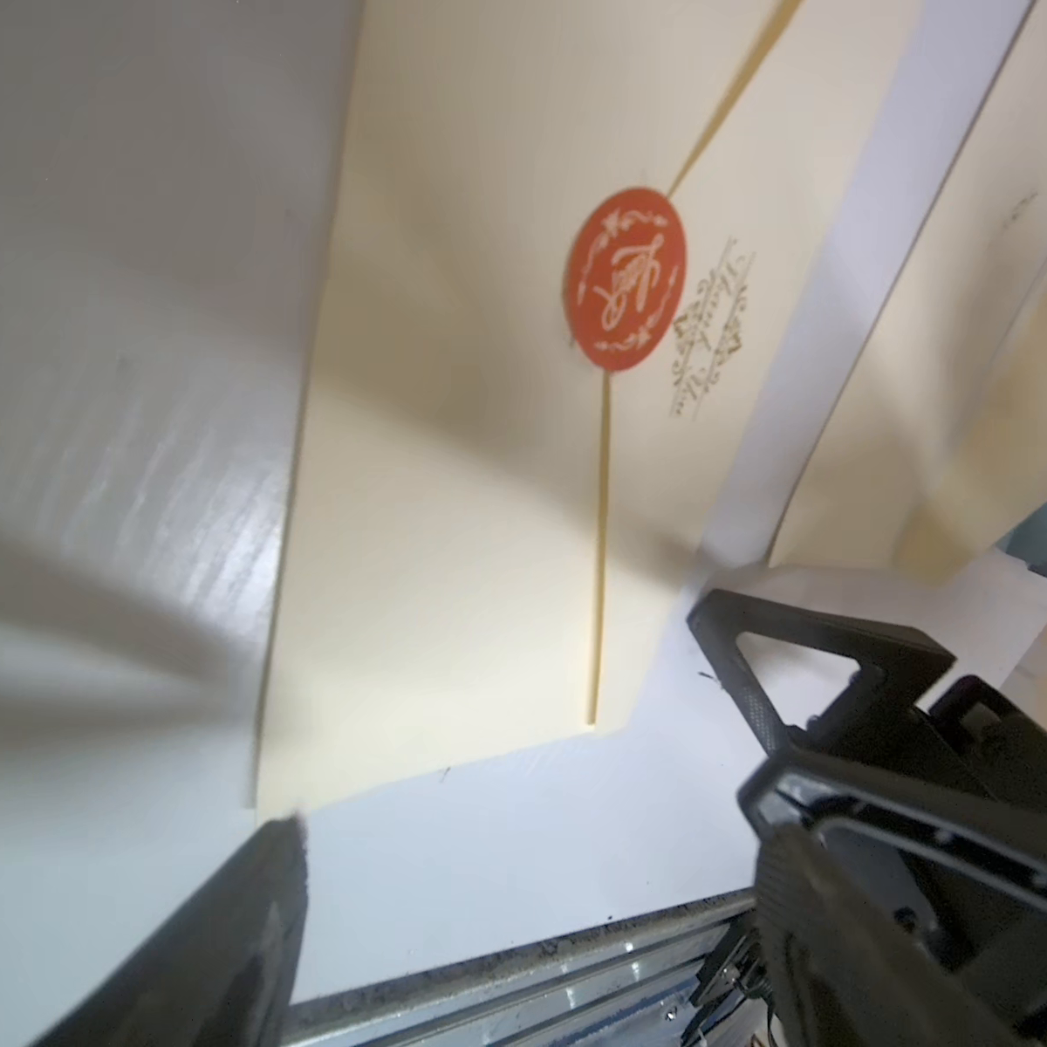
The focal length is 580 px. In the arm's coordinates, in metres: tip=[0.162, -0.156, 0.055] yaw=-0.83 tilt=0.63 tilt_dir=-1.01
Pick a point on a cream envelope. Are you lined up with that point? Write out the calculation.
Cream envelope: at (520, 111)
Where the gripper would land if lowered straight down: (405, 668)
Offset right in the image ~ 0.031 m
Offset up in the image ~ 0.095 m
Image right, in the arm's axes = (cos(yaw), sin(yaw)) = (cos(-0.83), sin(-0.83)) = (0.675, -0.738)
Image up, in the arm's axes = (-sin(yaw), cos(yaw)) = (0.738, 0.675)
Move = offset right * image right + offset up * image up = 0.031 * (0.675, -0.738) + 0.095 * (0.738, 0.675) = (0.091, 0.041) m
New position = tip + move = (0.162, -0.156) + (0.091, 0.041) = (0.253, -0.115) m
Distance to move = sqrt(0.091**2 + 0.041**2) = 0.100 m
Lined up (within 0.02 m)? 0.100 >= 0.02, so no
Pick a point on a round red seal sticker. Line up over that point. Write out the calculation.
Round red seal sticker: at (625, 277)
Where the gripper would land if lowered straight down: (405, 668)
Offset right in the image ~ 0.052 m
Offset up in the image ~ 0.070 m
Image right, in the arm's axes = (cos(yaw), sin(yaw)) = (cos(-0.83), sin(-0.83)) = (0.675, -0.738)
Image up, in the arm's axes = (-sin(yaw), cos(yaw)) = (0.738, 0.675)
Move = offset right * image right + offset up * image up = 0.052 * (0.675, -0.738) + 0.070 * (0.738, 0.675) = (0.087, 0.009) m
New position = tip + move = (0.162, -0.156) + (0.087, 0.009) = (0.249, -0.147) m
Distance to move = sqrt(0.087**2 + 0.009**2) = 0.087 m
Lined up before moving (within 0.02 m)? 0.087 >= 0.02, so no
